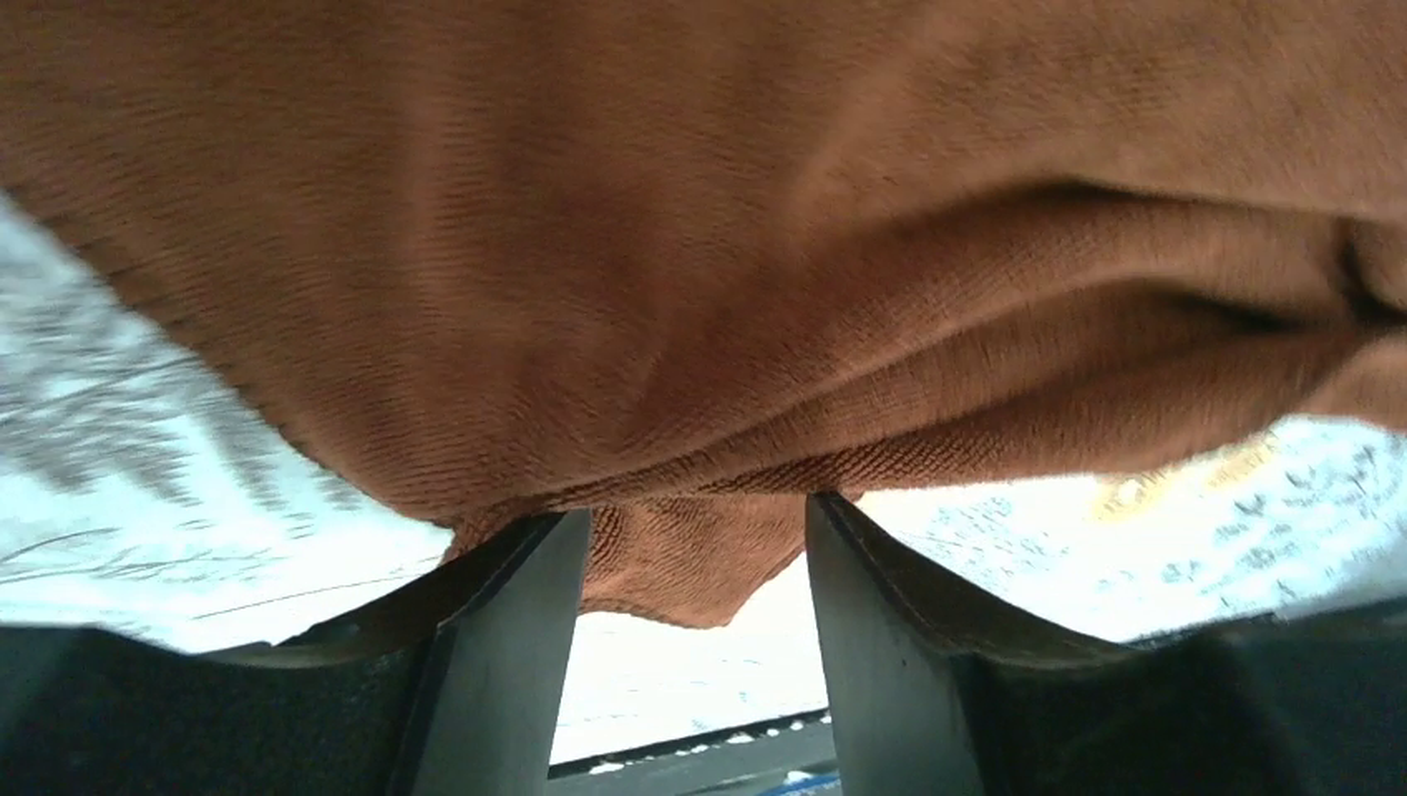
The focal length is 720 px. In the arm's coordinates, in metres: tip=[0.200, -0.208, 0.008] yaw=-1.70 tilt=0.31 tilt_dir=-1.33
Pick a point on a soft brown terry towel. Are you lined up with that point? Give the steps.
Soft brown terry towel: at (671, 261)
Going straight down, the gripper lands at: (693, 497)
Gap right in the image ≈ -0.002 m
Gap up in the image ≈ 0.054 m
Image right, in the arm's axes = (cos(yaw), sin(yaw)) = (cos(-1.70), sin(-1.70)) = (-0.129, -0.992)
Image up, in the arm's axes = (-sin(yaw), cos(yaw)) = (0.992, -0.129)
Move = gap right × image right + gap up × image up = -0.002 × (-0.129, -0.992) + 0.054 × (0.992, -0.129) = (0.054, -0.005) m
Goal = tip + move = (0.200, -0.208) + (0.054, -0.005) = (0.254, -0.213) m
Length of the move = √(0.054² + (-0.005)²) = 0.054 m
Lined up (within 0.02 m)? 0.054 ≥ 0.02, so no
